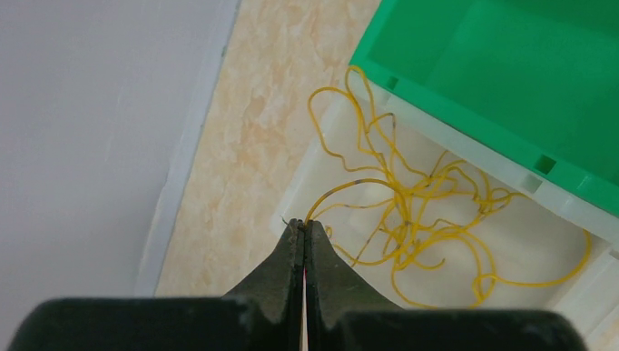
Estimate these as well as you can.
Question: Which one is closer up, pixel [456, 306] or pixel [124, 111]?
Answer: pixel [456, 306]

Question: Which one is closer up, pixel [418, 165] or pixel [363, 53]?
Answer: pixel [363, 53]

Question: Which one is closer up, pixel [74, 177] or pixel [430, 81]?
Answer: pixel [430, 81]

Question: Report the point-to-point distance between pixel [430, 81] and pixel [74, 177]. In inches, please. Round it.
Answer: 15

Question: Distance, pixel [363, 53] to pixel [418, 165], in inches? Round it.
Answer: 4

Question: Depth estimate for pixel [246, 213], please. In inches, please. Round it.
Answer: 16

